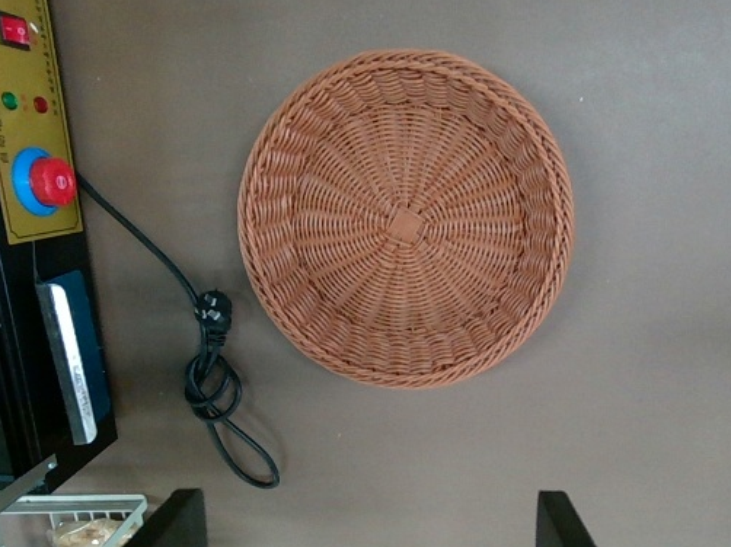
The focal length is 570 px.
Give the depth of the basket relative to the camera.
517mm
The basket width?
288mm
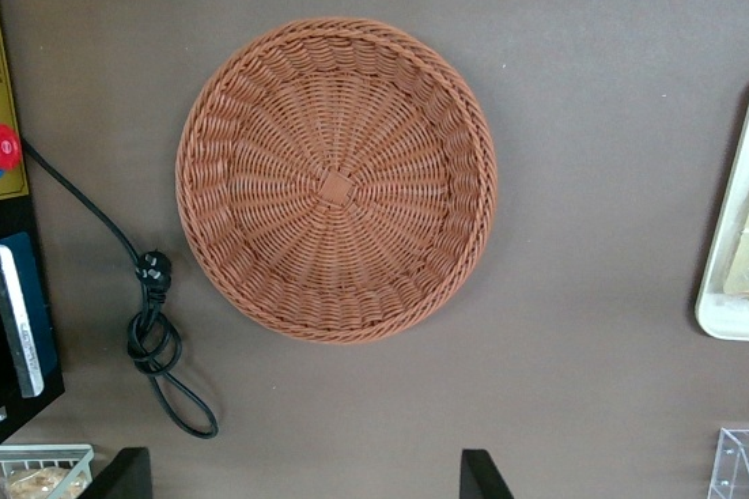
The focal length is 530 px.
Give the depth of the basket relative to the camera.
506mm
